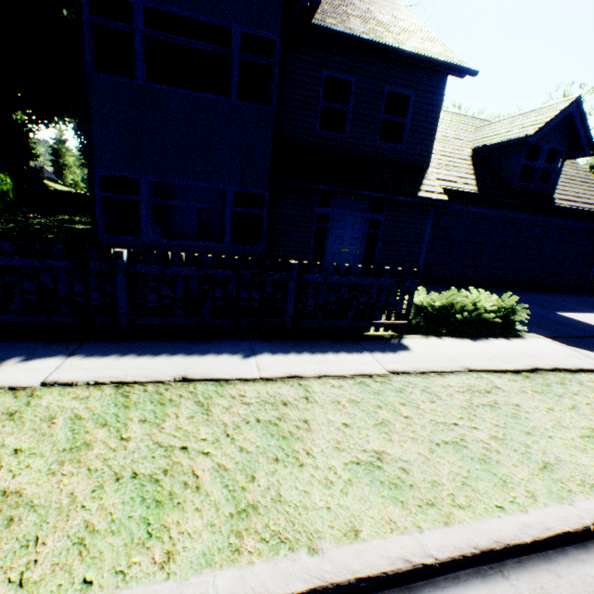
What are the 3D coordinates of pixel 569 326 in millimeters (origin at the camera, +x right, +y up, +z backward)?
(7101, -762, -7742)

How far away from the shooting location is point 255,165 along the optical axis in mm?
7730

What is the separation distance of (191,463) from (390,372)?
2.75 meters

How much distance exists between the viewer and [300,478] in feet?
7.42

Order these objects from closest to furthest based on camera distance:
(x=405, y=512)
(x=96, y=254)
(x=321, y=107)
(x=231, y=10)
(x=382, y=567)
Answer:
(x=382, y=567) → (x=405, y=512) → (x=96, y=254) → (x=231, y=10) → (x=321, y=107)

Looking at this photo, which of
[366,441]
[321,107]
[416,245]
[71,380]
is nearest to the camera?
[366,441]

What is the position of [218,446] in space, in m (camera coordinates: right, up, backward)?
(-0.65, -1.25, -2.47)

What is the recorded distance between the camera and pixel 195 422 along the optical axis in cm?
272

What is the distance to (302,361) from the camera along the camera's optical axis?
4102 mm

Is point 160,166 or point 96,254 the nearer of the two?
point 96,254

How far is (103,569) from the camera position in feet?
5.19

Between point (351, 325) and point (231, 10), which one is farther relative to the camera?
point (231, 10)

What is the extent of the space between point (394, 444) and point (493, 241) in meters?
11.7

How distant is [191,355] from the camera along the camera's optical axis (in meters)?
3.93

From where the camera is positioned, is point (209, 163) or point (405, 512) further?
point (209, 163)

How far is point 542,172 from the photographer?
11.7 m

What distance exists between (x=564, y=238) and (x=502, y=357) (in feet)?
37.1

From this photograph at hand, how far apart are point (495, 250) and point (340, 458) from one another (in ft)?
40.5

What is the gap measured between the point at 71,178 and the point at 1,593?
312ft

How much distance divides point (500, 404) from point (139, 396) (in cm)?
409

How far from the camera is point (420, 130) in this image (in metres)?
9.66

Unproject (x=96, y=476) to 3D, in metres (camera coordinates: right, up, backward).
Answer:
(-1.42, -1.27, -2.10)

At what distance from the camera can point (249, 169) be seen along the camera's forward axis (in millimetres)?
7719
